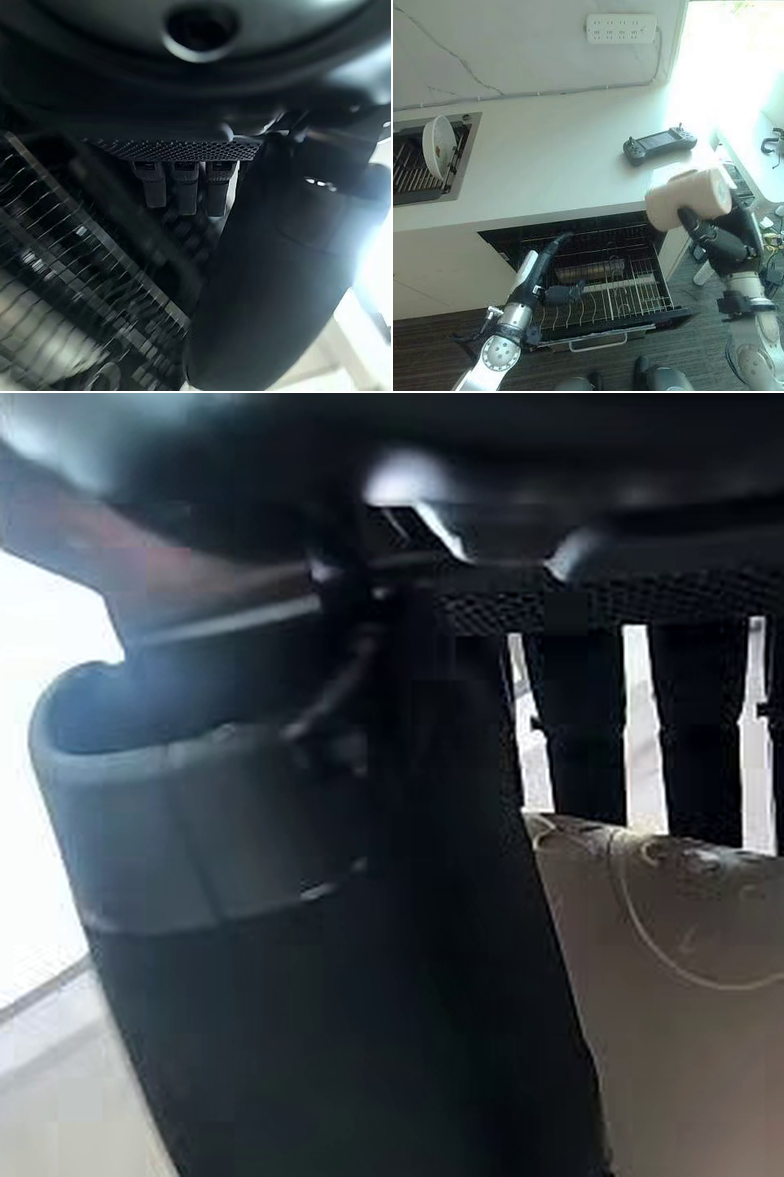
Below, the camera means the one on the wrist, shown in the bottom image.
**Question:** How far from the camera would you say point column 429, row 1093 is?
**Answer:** Approximately 6.6 cm.

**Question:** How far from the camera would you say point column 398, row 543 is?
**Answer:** Approximately 6.6 cm.

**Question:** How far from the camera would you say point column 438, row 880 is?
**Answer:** Approximately 6.5 cm.

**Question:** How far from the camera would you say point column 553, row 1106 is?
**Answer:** Approximately 7.2 cm.

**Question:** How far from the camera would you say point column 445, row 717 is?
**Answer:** Approximately 6.8 cm.

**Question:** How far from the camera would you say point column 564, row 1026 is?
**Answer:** Approximately 7.5 cm.

